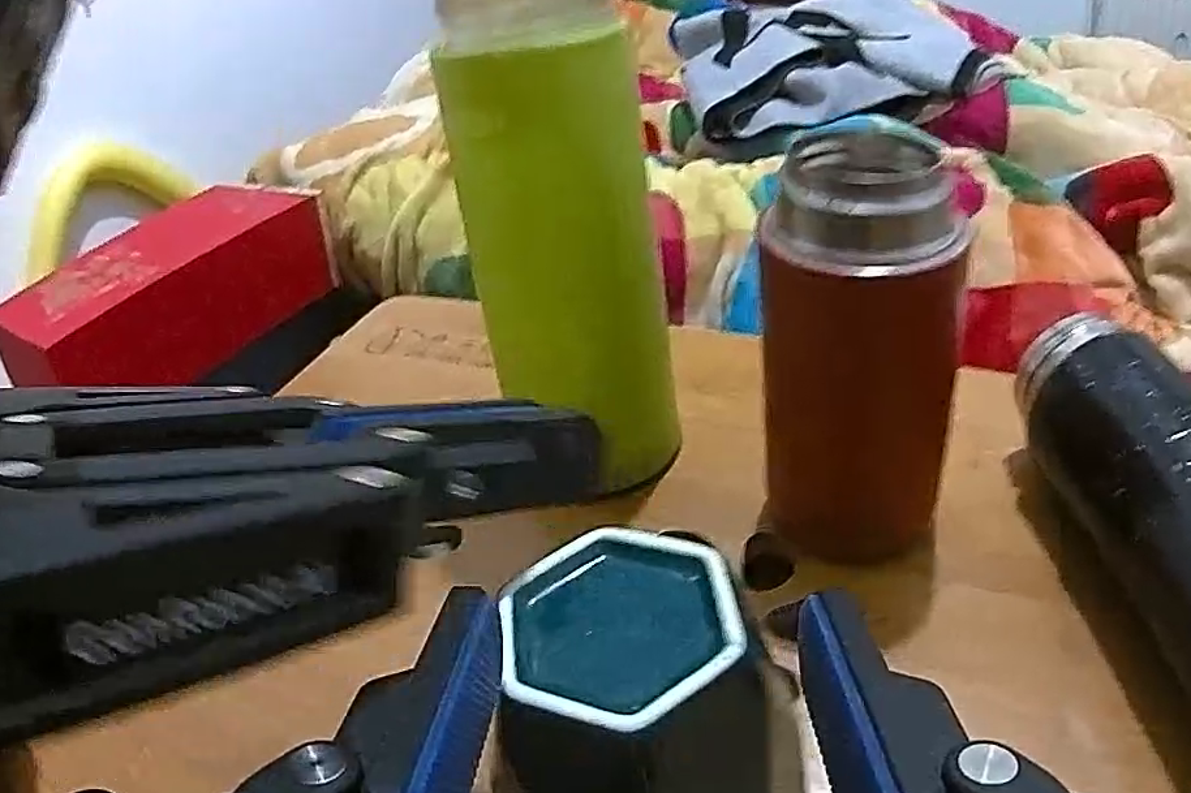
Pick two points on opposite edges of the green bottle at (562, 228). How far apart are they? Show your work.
True size ≈ 5.7 cm
Opposite edges: (469, 246), (649, 213)
Size in the image = sqrt((649 - 469)^2 + (246 - 213)^2) = 183 px
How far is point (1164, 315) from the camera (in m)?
0.50
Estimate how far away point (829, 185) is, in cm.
19.2
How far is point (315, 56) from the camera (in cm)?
157.7
